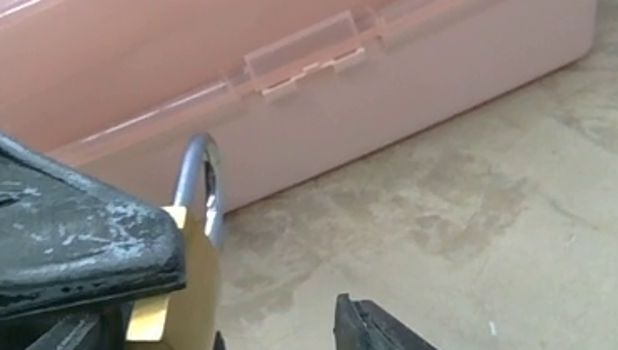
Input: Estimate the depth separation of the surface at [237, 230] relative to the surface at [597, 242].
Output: 8.6 centimetres.
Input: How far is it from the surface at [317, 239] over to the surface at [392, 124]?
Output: 9.4 centimetres.
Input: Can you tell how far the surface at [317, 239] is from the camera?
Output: 48.7 centimetres.
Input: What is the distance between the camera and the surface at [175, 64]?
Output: 42.4 centimetres.
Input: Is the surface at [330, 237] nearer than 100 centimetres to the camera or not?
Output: Yes.
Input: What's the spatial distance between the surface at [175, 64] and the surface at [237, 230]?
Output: 14.0 centimetres.
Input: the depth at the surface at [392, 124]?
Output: 50.3 centimetres.
